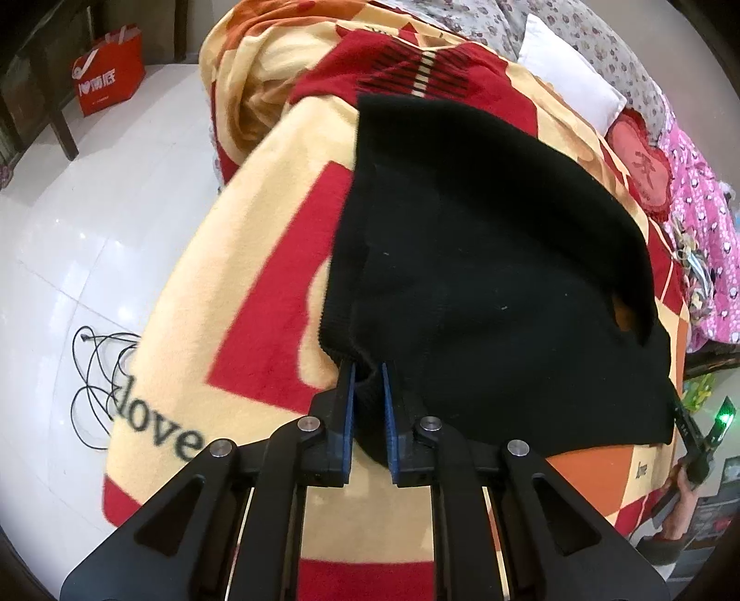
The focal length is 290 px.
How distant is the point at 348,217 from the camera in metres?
0.16

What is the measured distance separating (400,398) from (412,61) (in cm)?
27.9

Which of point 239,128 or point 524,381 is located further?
point 239,128

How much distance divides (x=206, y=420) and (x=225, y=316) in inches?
2.07

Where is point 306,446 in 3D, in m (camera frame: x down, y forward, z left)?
(0.040, 0.071, 0.017)

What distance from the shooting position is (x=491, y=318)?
157 millimetres

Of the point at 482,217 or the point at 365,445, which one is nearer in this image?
the point at 365,445

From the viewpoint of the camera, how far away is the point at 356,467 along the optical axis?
12.5 centimetres

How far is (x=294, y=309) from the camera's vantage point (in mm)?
141

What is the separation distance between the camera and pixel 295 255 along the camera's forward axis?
15.0 cm

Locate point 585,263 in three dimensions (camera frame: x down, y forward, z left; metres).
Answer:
(-0.031, 0.179, -0.177)

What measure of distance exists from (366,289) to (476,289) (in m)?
0.07

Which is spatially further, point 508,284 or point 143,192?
point 143,192

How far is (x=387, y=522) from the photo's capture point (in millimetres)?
119

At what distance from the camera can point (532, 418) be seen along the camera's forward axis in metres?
0.15

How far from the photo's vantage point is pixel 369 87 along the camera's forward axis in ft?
0.68

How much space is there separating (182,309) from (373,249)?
0.343 feet

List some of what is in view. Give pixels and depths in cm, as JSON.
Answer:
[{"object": "black knit pants", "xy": [486, 278], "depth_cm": 16.7}]
